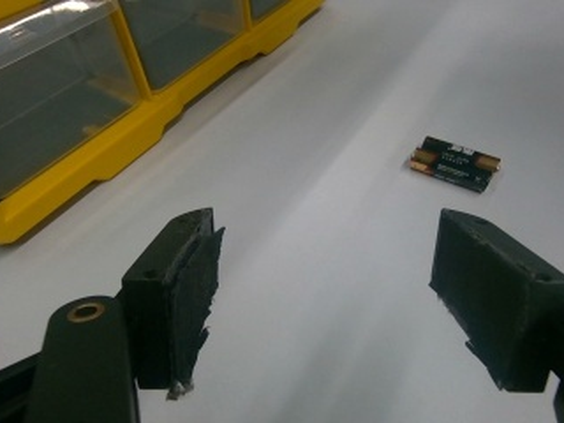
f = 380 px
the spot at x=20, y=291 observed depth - 0.214 m
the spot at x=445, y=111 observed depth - 0.298 m
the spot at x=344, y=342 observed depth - 0.188 m
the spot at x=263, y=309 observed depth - 0.201 m
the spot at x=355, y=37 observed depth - 0.380 m
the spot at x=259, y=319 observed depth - 0.198 m
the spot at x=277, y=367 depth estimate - 0.182 m
